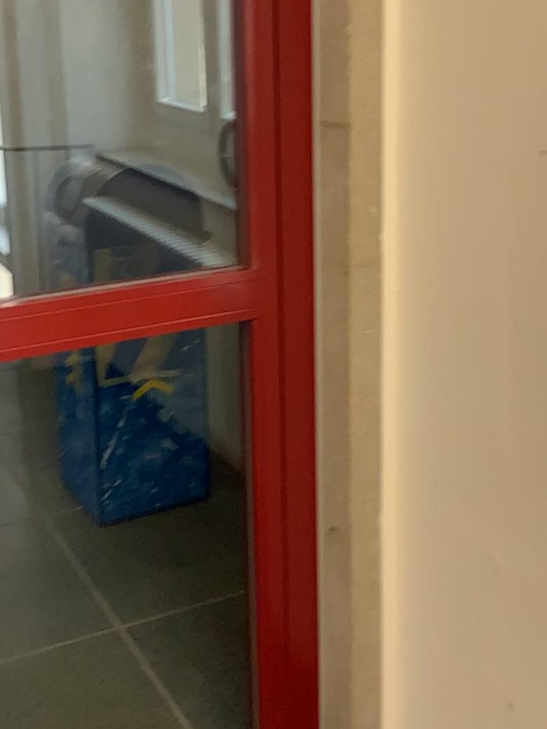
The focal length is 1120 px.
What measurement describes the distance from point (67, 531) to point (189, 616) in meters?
0.62

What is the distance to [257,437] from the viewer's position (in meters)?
2.08

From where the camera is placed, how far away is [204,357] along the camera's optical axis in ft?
11.5

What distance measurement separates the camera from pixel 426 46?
71.8 inches

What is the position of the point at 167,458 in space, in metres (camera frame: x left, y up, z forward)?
(0.32, -0.28, 3.47)

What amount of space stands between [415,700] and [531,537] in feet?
1.76

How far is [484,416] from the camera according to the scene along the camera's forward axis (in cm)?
191

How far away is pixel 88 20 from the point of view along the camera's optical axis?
4.17 m

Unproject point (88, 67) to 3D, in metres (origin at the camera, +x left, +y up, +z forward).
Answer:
(0.72, 1.14, 4.23)

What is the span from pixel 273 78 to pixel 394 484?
2.57 feet

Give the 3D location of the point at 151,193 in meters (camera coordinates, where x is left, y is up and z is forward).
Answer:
(0.36, 0.50, 3.24)

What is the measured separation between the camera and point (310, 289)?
200 centimetres

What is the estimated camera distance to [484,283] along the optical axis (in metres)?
1.85

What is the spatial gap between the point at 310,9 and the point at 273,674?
1254mm

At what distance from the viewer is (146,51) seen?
4146mm

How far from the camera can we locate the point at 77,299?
1824 millimetres
